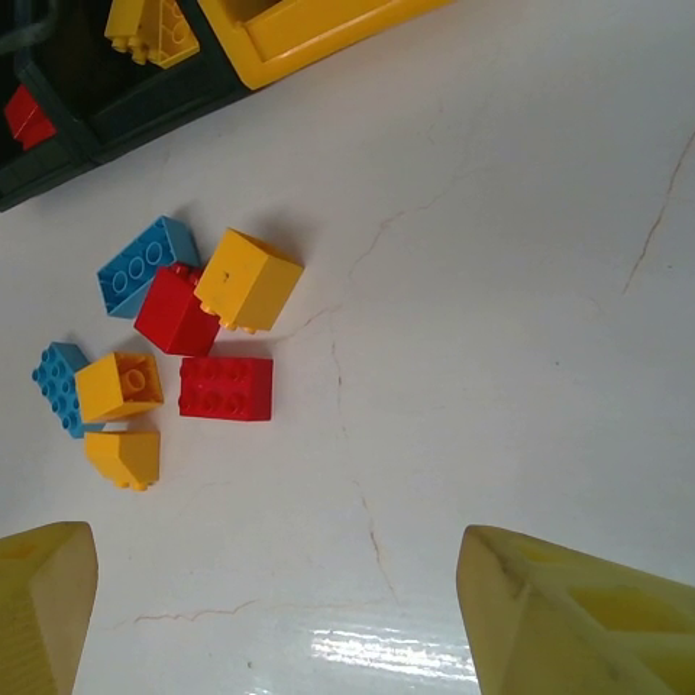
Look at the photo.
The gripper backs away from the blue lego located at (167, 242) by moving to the right.
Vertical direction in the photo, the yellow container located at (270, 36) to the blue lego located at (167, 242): down.
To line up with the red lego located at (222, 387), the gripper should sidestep left.
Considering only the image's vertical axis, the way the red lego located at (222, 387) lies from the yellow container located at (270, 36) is down.
